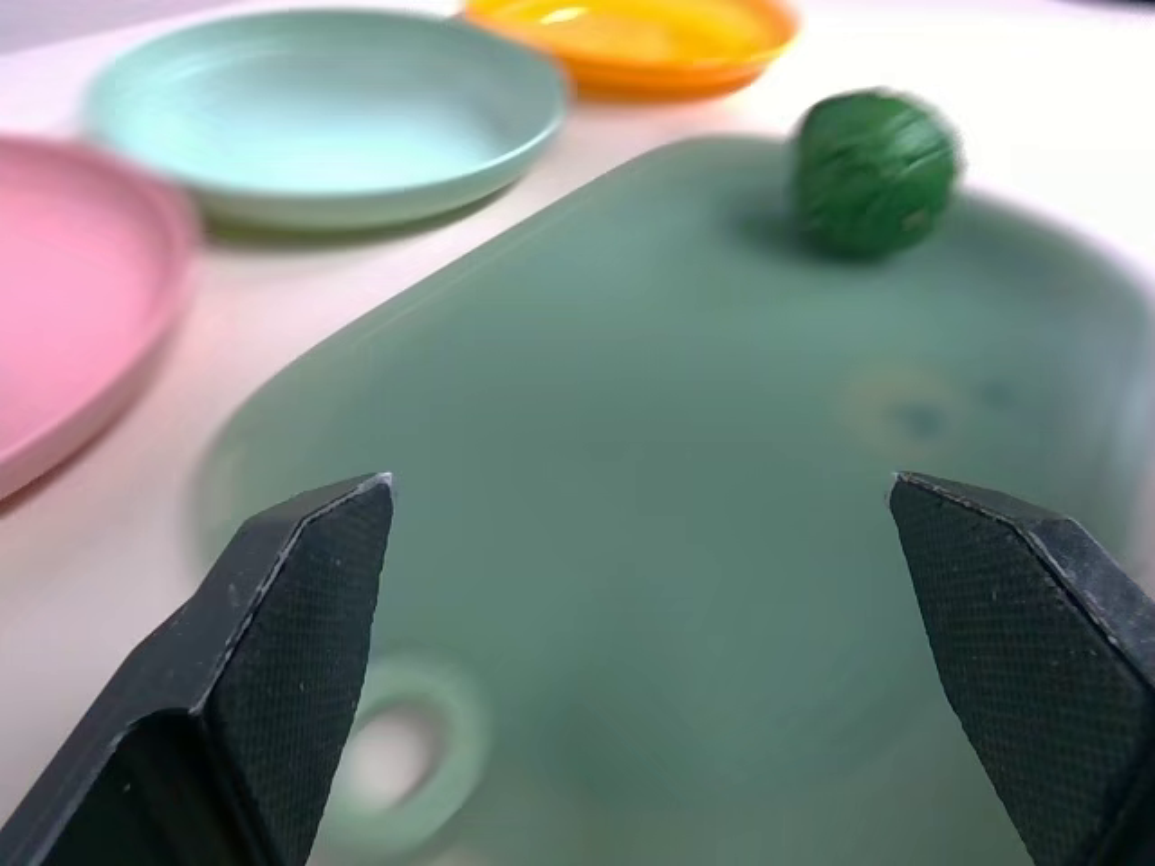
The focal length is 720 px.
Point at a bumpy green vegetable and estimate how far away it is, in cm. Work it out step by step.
Location: (876, 170)
Endpoints: (875, 89), (875, 258)
Span in the image = 258 - 89 = 169 px
True span: about 5.8 cm
Depth = focal length * true span / span in the image = 720 * 5.8 / 169 = 24.7 cm
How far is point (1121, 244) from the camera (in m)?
0.286
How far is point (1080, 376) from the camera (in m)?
0.224
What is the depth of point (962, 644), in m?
0.083
